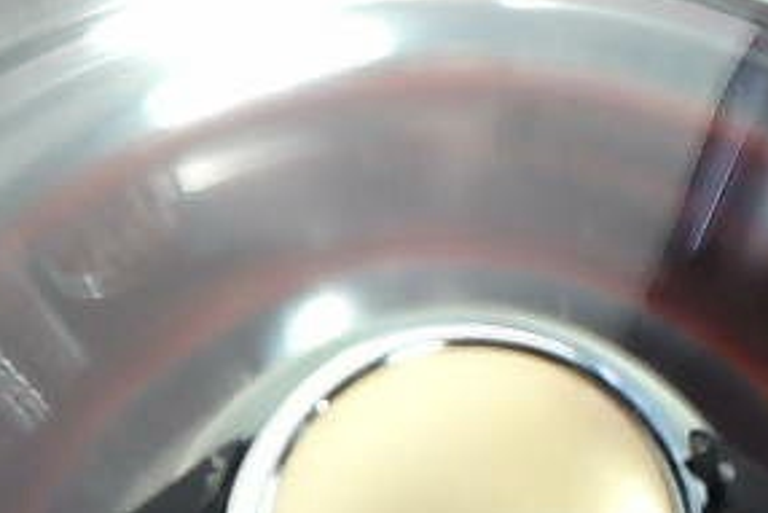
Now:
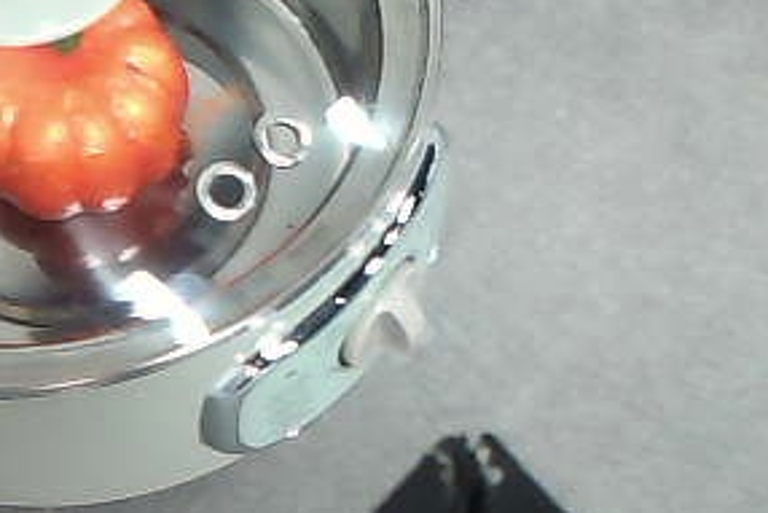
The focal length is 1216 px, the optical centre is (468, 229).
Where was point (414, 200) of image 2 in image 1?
out of view
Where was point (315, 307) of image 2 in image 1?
out of view
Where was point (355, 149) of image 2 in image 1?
out of view
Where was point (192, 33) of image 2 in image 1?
hidden
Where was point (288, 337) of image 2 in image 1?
out of view
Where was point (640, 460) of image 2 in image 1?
out of view
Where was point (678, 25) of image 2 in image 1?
out of view
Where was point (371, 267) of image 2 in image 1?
out of view
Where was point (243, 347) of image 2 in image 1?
out of view
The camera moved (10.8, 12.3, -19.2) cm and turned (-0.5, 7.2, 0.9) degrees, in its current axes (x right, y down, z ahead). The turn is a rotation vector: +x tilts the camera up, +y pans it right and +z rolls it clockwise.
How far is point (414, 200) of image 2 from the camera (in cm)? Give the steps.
Match in image 1: out of view, so can't triangulate
Depth ≈ 36.9 cm
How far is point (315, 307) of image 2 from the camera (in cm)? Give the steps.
Match in image 1: out of view, so can't triangulate
Depth ≈ 34.8 cm
